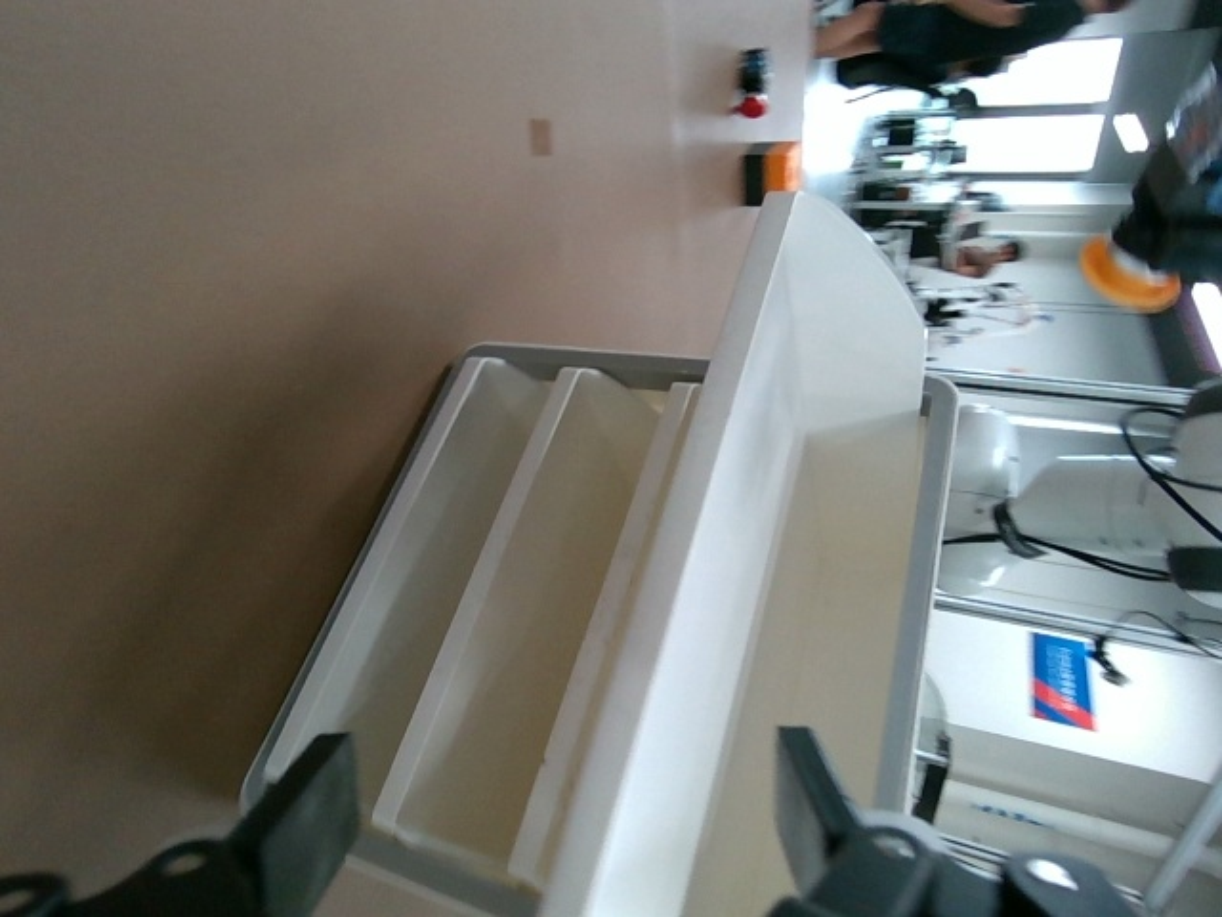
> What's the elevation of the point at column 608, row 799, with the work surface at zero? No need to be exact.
~22 cm
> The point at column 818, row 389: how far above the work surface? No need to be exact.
~22 cm
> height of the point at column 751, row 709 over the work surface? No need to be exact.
~22 cm
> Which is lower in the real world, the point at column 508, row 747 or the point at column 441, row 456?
The point at column 441, row 456
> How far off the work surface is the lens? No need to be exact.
~27 cm
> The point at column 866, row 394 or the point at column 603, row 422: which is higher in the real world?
The point at column 866, row 394
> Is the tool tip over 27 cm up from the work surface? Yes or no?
No
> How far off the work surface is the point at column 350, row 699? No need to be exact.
~2 cm
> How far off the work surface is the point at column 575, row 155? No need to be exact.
~0 cm
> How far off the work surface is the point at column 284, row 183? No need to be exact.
~0 cm
